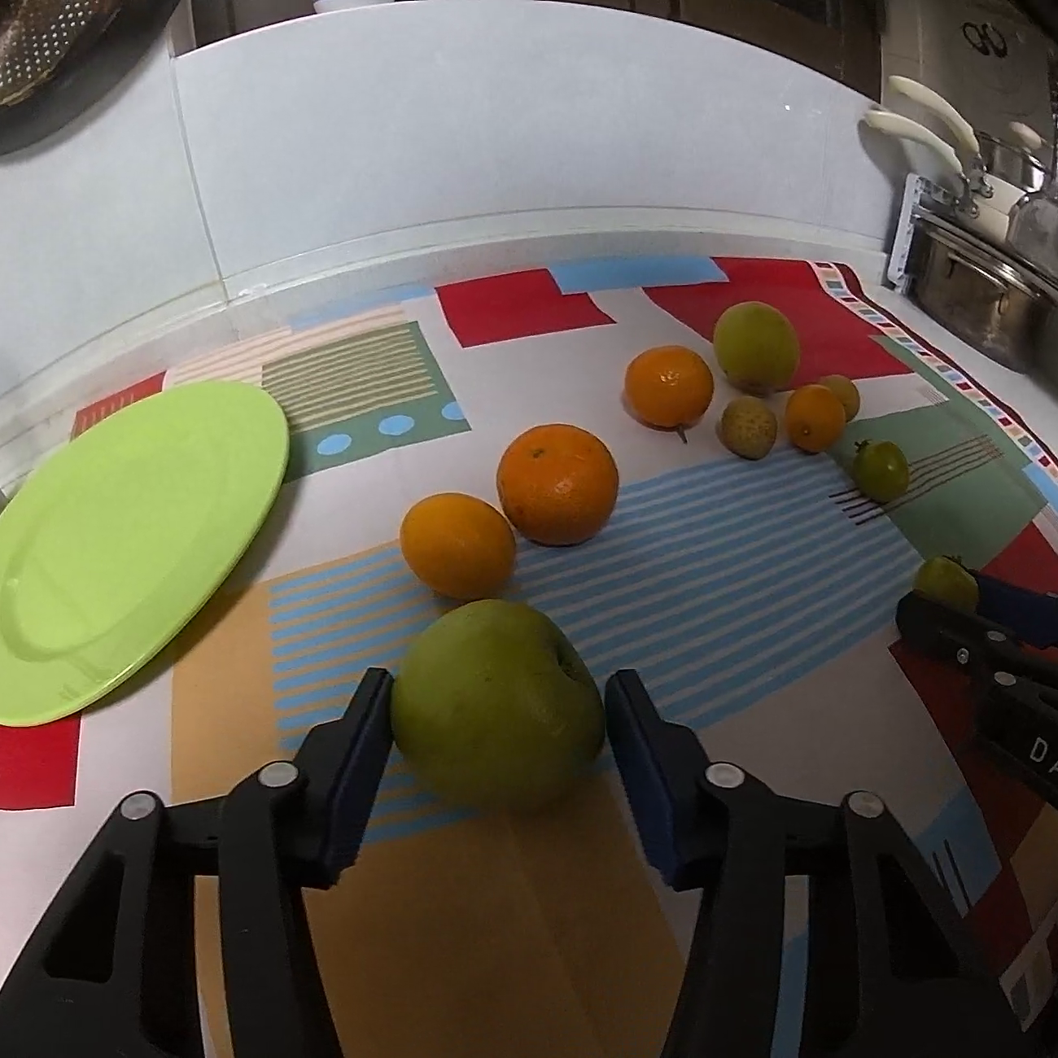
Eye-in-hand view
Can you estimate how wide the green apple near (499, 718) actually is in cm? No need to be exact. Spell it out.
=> Four centimetres.
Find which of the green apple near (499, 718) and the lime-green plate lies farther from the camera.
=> The lime-green plate.
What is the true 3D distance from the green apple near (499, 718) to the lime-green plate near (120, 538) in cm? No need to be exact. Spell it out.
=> Twenty-one centimetres.
